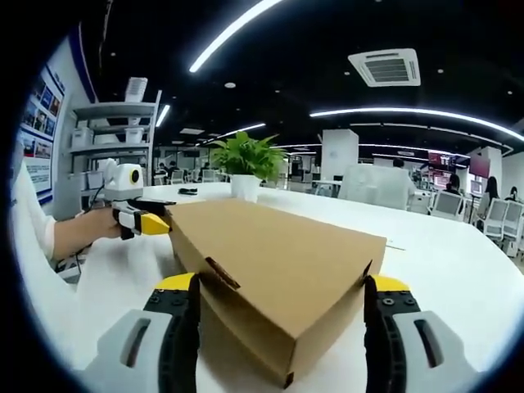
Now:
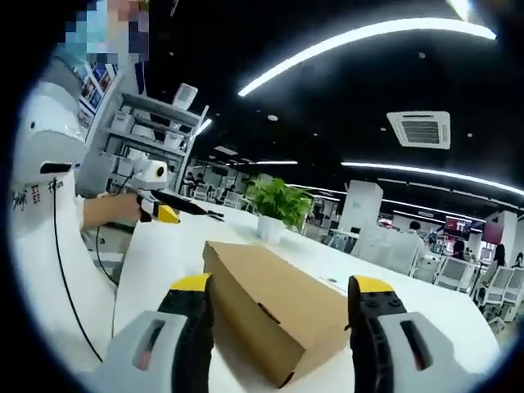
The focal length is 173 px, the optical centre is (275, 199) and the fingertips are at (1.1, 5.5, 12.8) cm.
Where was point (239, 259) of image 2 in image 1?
[197, 214]
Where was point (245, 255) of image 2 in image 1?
[205, 209]
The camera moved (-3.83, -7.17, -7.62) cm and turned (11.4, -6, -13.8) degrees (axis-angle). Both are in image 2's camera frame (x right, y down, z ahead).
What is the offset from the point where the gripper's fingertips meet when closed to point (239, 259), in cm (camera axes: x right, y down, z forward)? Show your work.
Same point in image 1: (197, 214)
Lens distortion: too large to triangulate
Estimated depth ≈ 30.3 cm
Right of the camera ≈ -6.7 cm
Down from the camera ≈ 11.2 cm
From the fingertips = (right, down, depth) - fingertips = (-6.7, 11.2, 30.3) - (1.1, 5.5, 12.8) = (-7.8, 5.7, 17.5) cm
Between the fingers? no
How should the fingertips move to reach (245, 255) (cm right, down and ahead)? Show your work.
Same point in image 1: (205, 209)
Lens distortion: too large to triangulate
Estimated depth ≈ 33.1 cm
Right of the camera ≈ -6.1 cm
Down from the camera ≈ 11.4 cm
From the fingertips = (right, down, depth) - fingertips = (-6.1, 11.4, 33.1) - (1.1, 5.5, 12.8) = (-7.2, 5.9, 20.3) cm
Between the fingers? no
